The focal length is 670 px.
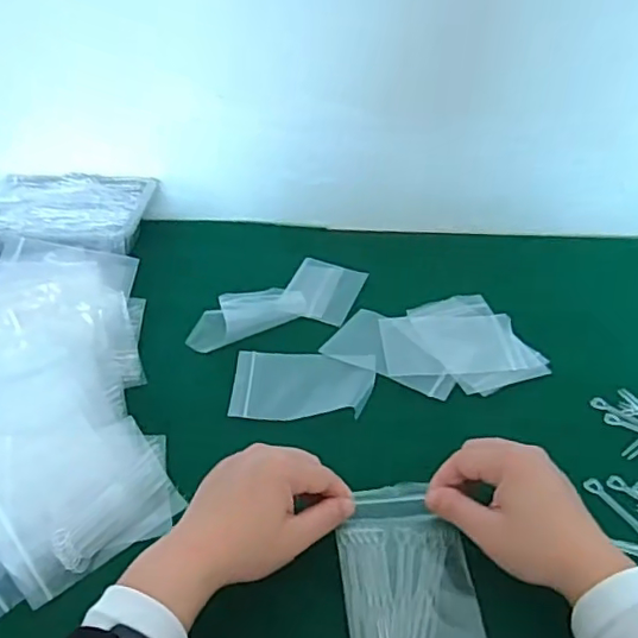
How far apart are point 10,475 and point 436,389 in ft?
1.077

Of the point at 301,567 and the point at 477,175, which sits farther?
the point at 477,175

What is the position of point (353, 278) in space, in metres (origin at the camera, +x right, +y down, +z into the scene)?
(0.034, -0.039, 0.670)

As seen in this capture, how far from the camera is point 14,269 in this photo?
59.3cm

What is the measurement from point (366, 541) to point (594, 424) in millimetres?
220

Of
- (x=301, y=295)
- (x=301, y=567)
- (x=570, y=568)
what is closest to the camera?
(x=570, y=568)

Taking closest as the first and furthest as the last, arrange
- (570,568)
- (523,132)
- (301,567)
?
(570,568) < (301,567) < (523,132)

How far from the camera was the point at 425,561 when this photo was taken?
41.7 cm

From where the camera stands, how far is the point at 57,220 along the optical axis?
674mm

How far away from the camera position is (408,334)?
0.609 m

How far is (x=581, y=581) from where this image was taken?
1.163 ft

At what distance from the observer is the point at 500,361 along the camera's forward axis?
1.878 feet

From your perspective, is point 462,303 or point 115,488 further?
point 462,303

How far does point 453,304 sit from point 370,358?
119 millimetres

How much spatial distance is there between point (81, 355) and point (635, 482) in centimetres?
41.8

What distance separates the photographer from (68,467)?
1.441 ft

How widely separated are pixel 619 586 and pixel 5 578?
1.183 feet

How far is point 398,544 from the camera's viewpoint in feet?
1.391

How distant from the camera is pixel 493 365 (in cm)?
56.8

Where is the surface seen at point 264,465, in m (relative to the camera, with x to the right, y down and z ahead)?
(-0.033, 0.088, 0.394)

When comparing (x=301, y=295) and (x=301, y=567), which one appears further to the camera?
(x=301, y=295)

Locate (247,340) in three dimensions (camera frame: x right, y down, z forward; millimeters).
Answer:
(-64, 20, 598)

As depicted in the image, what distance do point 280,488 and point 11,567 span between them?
0.178m
